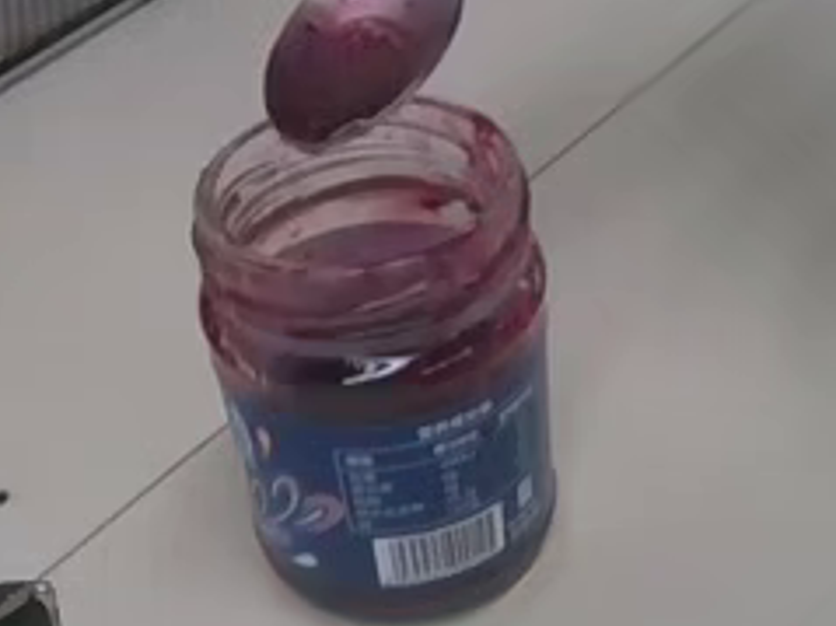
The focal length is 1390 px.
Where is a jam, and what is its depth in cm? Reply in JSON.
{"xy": [337, 389], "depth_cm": 21.3}
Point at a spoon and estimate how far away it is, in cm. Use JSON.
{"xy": [369, 33], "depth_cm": 20.7}
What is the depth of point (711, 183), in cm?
34.6
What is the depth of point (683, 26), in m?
0.40
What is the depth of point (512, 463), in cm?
23.6
